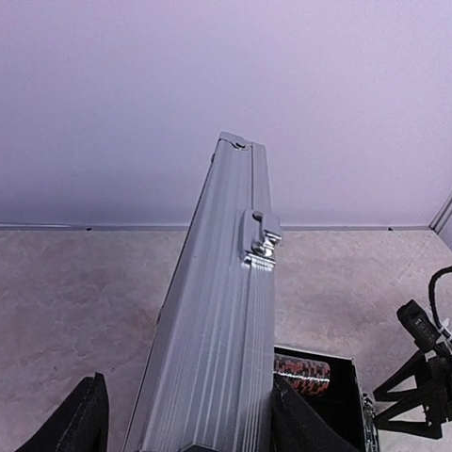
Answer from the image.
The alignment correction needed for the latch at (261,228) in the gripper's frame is 0.031 meters to the right and 0.032 meters up.
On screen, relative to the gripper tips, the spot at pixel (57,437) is lower.
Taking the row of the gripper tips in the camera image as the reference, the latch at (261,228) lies above it.
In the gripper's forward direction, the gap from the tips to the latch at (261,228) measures 0.049 meters.
